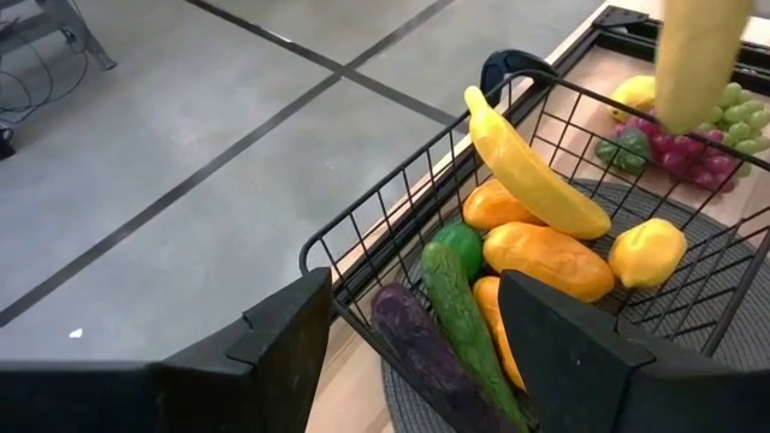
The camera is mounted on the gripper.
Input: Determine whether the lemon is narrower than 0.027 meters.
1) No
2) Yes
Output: 1
